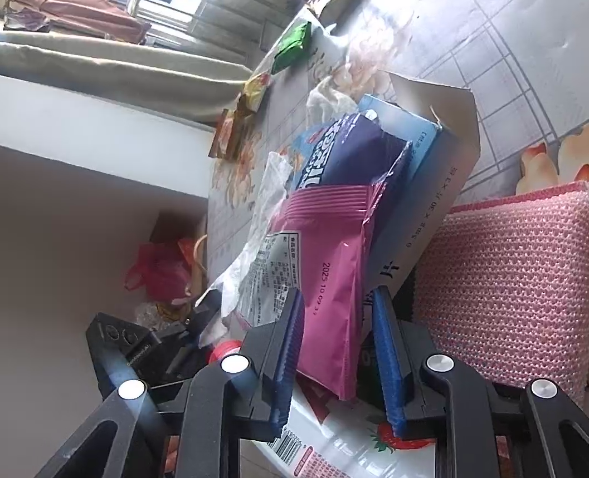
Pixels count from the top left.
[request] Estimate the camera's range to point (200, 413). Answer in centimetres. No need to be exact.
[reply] 7 cm
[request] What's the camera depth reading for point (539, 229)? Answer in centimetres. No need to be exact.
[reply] 10 cm
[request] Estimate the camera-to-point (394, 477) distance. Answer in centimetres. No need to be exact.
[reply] 10 cm
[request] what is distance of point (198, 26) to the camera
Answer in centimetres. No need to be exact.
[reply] 186 cm
